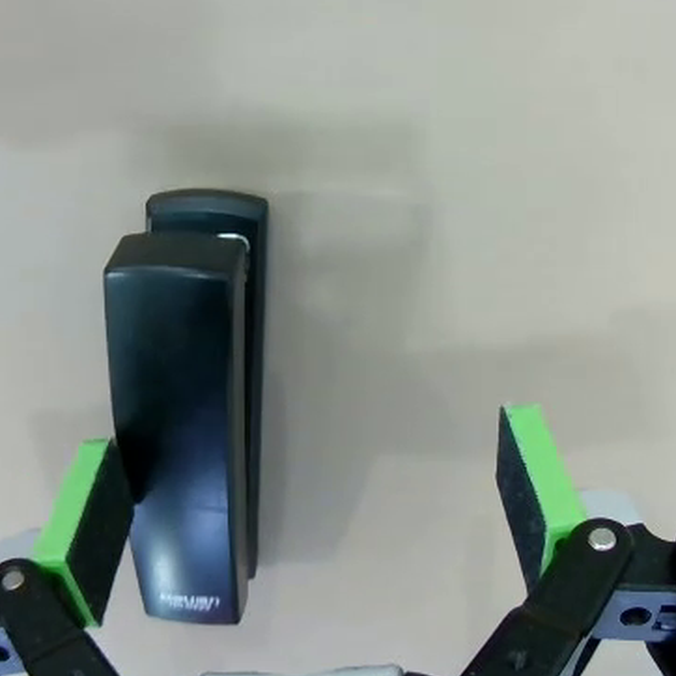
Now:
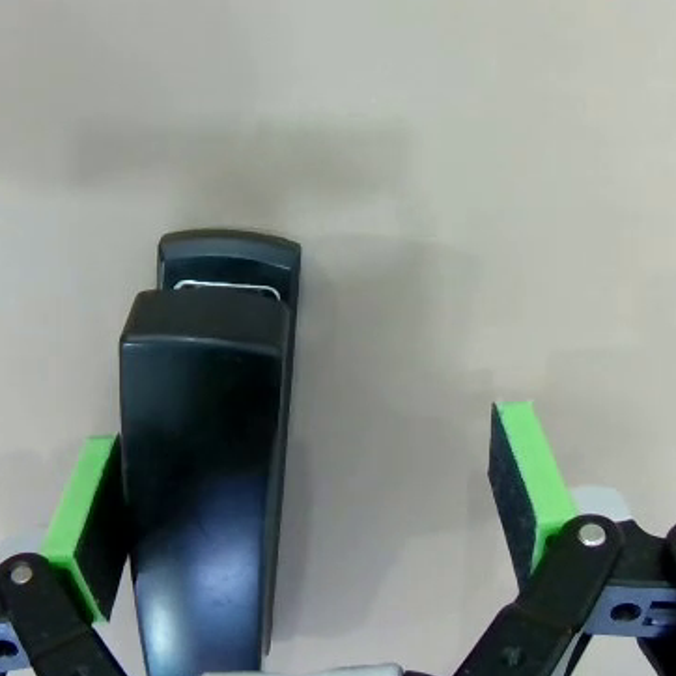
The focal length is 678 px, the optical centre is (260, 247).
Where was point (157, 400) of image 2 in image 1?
[136, 322]
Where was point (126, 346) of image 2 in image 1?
[109, 276]
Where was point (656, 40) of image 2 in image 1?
[596, 16]
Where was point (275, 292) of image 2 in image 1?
[244, 239]
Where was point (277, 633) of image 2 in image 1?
[261, 558]
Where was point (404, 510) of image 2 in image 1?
[372, 444]
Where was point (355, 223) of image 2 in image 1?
[320, 183]
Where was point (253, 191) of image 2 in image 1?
[230, 156]
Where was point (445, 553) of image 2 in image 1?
[412, 487]
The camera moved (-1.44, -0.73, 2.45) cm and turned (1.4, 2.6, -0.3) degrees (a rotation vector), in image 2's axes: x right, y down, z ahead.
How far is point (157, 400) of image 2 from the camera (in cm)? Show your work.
In image 1: (136, 322)
Lens distortion: small
Without the rotation = (136, 322) rotated by (-1.4, -2.6, 0.3) degrees = (103, 339)
Disparity in y = 339 - 400 = -61 px
Pixels from centre = 339 - 247 = 92 px
Depth = (focal length · move down - pixels from centre · move ahead) / disparity = (678 · (-0.73) - 92 · 2.45) / (-61) = (-494.94 - 225.4) / (-61) = -720.34 / (-61) = 11.8 cm
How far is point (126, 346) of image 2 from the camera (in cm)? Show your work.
In image 1: (109, 276)
Lens distortion: small
Without the rotation = (109, 276) rotated by (-1.4, -2.6, 0.3) degrees = (76, 292)
Disparity in y = 292 - 346 = -54 px
Pixels from centre = 292 - 247 = 45 px
Depth = (focal length · move down - pixels from centre · move ahead) / disparity = (678 · (-0.73) - 45 · 2.45) / (-54) = (-494.94 - 110.25) / (-54) = -605.19 / (-54) = 11.2 cm
